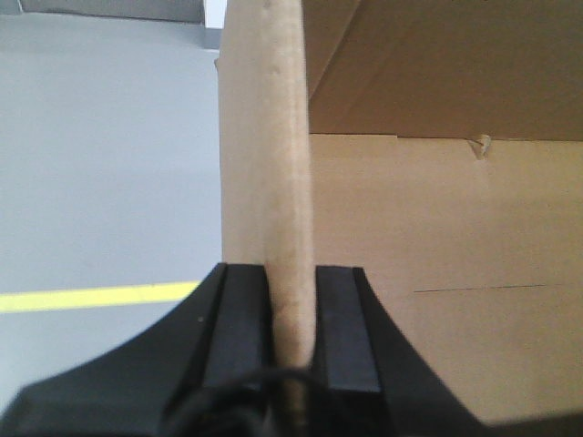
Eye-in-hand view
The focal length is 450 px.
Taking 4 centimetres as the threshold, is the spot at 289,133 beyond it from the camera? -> yes
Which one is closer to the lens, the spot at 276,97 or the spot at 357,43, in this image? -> the spot at 276,97
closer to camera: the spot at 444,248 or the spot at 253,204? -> the spot at 253,204
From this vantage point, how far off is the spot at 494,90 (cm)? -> 32.6 centimetres
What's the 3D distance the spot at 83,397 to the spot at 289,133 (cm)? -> 6.4 centimetres
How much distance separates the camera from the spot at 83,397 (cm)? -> 6.0 centimetres
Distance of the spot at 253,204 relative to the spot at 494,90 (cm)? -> 27.2 centimetres
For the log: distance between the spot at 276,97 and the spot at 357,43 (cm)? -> 16.7 centimetres
